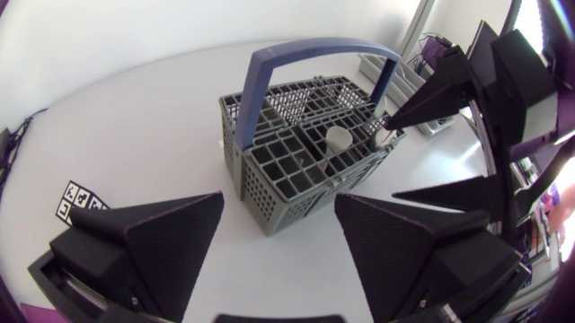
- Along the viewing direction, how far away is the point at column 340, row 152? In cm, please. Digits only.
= 20.5
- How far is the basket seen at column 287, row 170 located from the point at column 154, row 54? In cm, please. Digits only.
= 54.4
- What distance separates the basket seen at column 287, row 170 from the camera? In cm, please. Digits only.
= 18.1
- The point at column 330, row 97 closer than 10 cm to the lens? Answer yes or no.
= no
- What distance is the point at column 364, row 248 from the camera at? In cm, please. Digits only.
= 7.4
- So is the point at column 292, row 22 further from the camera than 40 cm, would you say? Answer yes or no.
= yes
